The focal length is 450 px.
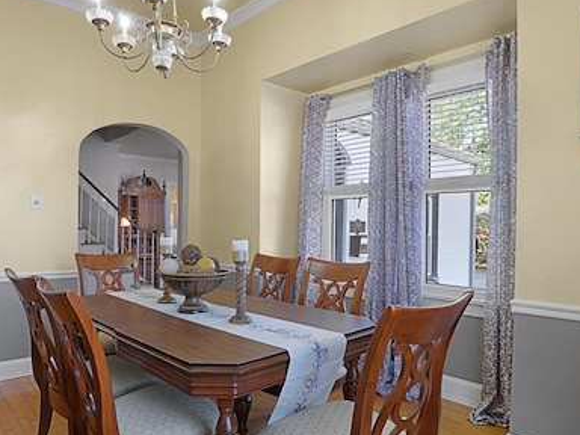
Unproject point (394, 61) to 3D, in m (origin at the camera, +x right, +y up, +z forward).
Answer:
(0.78, 1.17, 3.40)

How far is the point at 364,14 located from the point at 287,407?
2.54 meters

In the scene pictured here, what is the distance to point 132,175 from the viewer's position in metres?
9.68

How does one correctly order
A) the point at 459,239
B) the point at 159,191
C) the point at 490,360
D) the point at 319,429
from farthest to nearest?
1. the point at 159,191
2. the point at 459,239
3. the point at 490,360
4. the point at 319,429

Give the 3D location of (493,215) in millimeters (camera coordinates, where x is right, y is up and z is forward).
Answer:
(1260, 11, 2798)

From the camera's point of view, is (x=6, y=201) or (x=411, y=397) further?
(x=6, y=201)

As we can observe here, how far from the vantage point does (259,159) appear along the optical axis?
12.8 ft

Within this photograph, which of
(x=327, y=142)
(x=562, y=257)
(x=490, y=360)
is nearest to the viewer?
(x=562, y=257)

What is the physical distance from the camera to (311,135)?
13.2 ft

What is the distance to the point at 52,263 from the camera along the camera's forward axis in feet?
12.4

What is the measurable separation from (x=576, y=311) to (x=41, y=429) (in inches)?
105

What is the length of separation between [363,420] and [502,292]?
183cm

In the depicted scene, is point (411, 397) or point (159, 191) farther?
point (159, 191)

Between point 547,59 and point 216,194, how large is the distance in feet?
9.77

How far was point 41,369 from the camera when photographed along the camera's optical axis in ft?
7.02

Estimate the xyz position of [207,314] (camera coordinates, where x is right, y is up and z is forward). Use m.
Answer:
(-0.41, -0.49, 2.22)

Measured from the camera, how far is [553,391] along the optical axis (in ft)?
7.00

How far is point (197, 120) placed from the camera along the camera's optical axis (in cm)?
460

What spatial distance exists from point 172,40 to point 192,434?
1941 millimetres

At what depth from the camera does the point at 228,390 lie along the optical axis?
4.78 ft

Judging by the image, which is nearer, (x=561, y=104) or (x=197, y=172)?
(x=561, y=104)

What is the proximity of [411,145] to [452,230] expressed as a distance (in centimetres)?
69

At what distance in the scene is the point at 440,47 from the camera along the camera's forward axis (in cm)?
313
